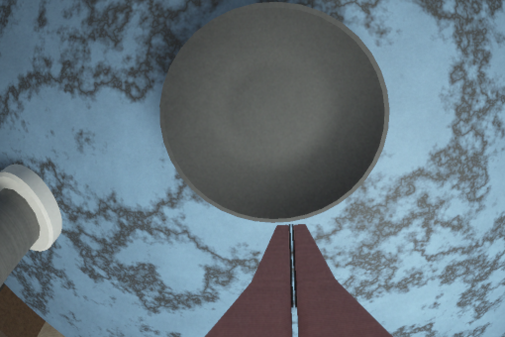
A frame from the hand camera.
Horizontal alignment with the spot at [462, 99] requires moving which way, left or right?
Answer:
Right, judging by the image.
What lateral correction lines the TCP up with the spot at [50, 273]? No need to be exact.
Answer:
That's 11 inches to the left.
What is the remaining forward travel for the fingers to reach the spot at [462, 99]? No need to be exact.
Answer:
Looks like 4 inches.
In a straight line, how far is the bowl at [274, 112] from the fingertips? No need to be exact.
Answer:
approx 4 inches
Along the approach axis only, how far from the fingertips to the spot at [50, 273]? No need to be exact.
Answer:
About 3 inches.
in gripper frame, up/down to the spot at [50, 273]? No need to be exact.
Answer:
Go 6 inches down.
